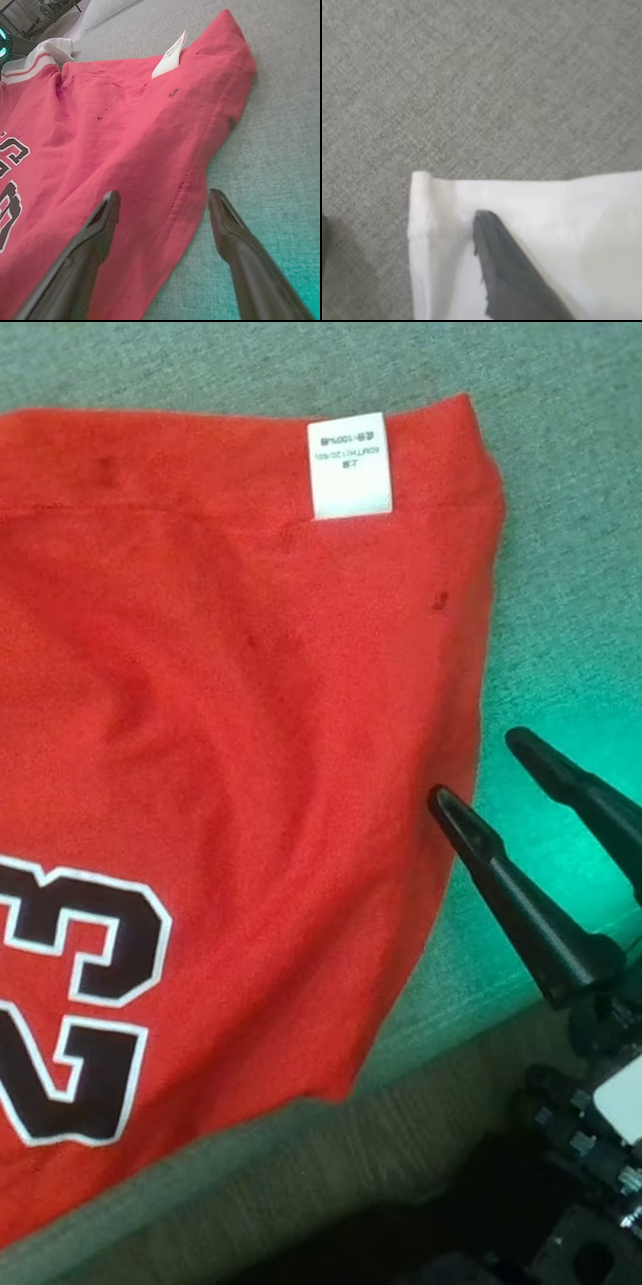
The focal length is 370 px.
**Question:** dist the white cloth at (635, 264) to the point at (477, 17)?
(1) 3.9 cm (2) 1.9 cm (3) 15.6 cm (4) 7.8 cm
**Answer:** 4

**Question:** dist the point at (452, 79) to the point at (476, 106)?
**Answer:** 1.1 cm

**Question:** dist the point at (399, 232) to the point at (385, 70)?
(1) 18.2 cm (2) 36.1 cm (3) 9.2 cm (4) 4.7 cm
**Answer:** 4

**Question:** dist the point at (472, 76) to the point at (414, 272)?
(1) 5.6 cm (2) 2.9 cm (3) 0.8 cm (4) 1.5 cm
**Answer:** 1

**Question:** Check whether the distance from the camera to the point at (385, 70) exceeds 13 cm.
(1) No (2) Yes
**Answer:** 1

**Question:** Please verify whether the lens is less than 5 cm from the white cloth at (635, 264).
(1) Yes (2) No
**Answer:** 2

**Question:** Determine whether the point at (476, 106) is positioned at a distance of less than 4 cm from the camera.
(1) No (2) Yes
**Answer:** 1

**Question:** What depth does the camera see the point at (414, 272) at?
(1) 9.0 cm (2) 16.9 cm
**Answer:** 1

